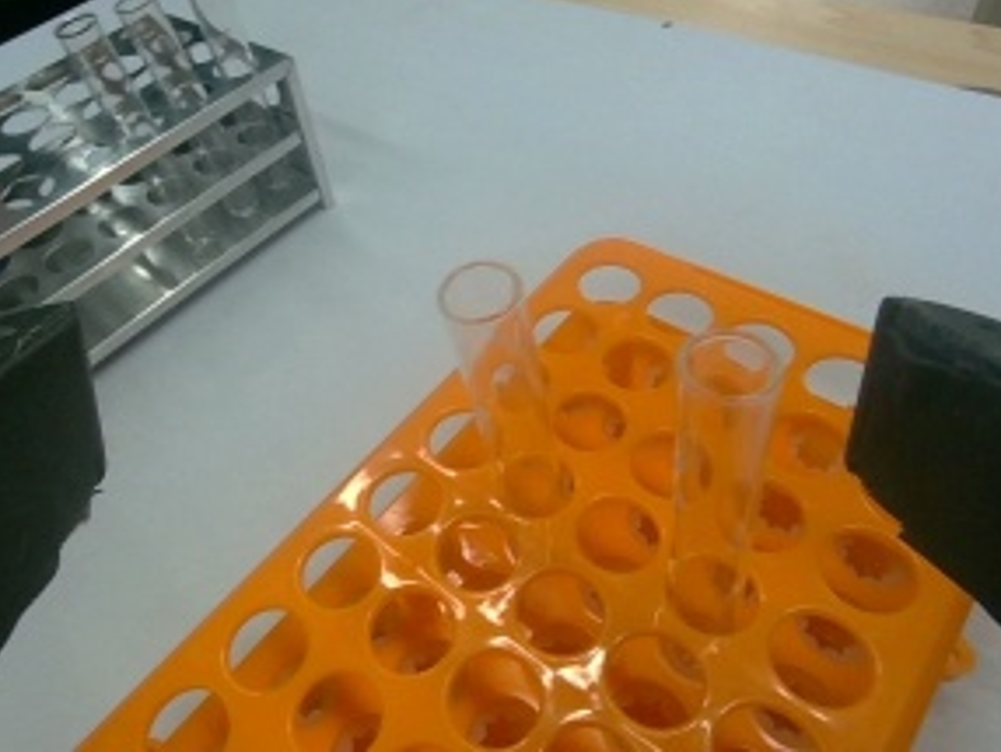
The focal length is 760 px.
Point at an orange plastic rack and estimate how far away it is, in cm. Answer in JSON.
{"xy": [449, 620], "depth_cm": 16.2}
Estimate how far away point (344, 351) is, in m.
0.286
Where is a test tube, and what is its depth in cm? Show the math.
Position in the image: (733, 369)
Opposite edges: (676, 479), (760, 482)
Span in the image = √((760 − 676)² + (482 − 479)²) = 84 px
Physical span ≈ 1.3 cm
Distance from the camera = focal length × physical span / span in the image = 760 × 1.3 / 84 = 11.8 cm
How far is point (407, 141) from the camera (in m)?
0.374
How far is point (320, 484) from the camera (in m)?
0.248
